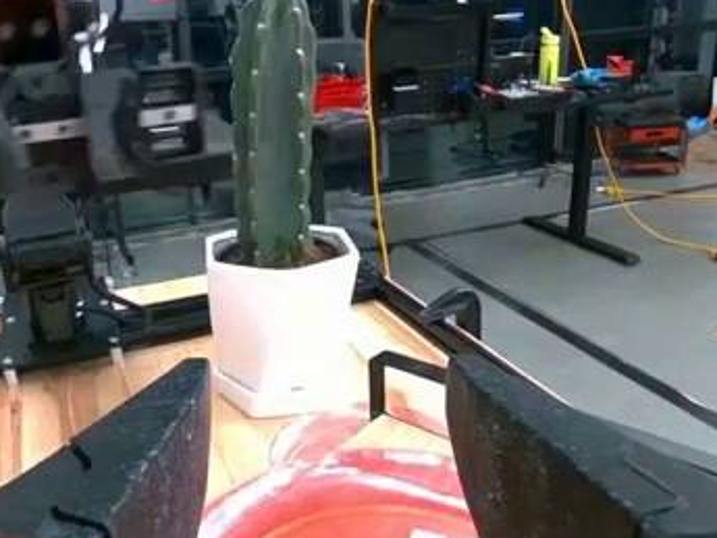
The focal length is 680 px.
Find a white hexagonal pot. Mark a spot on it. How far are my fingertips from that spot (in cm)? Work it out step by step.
Where the fingertips would meet: pixel (338, 384), depth ~ 10.9 cm
White hexagonal pot: pixel (279, 308), depth ~ 56.0 cm
Ahead = object depth - fingertip depth = 56.0 - 10.9 = 45.1 cm
Right of the fingertips ~ -0.5 cm
Down from the fingertips ~ 1.4 cm
Straight-line distance = sqrt(ahead**2 + right**2 + down**2) = sqrt(45.1**2 + (-0.5)**2 + 1.4**2) = 45.1 cm
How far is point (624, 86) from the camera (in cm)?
302.2
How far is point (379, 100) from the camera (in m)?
2.554
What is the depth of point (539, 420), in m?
0.080
